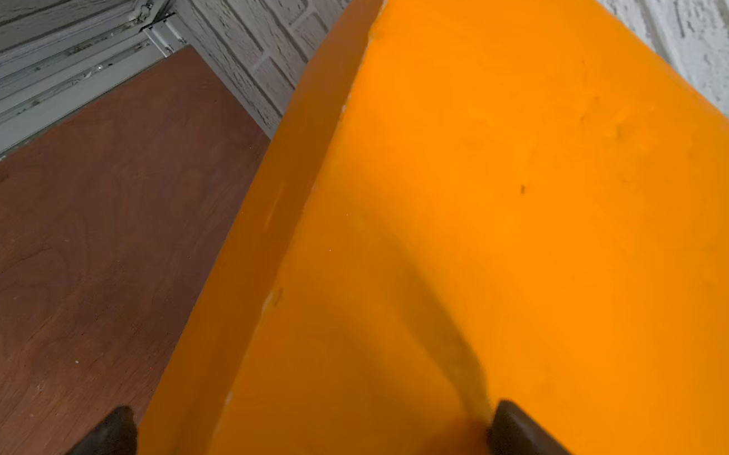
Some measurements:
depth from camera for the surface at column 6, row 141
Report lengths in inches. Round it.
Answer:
Its depth is about 12 inches.
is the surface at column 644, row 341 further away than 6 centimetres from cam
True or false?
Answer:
True.
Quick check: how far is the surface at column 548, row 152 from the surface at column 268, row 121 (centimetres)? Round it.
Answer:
Estimated: 49 centimetres.
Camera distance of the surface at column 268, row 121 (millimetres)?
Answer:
It's roughly 556 millimetres from the lens.
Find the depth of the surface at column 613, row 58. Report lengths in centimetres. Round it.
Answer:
Estimated at 18 centimetres.
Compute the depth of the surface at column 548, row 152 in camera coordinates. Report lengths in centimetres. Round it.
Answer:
Somewhere near 14 centimetres.
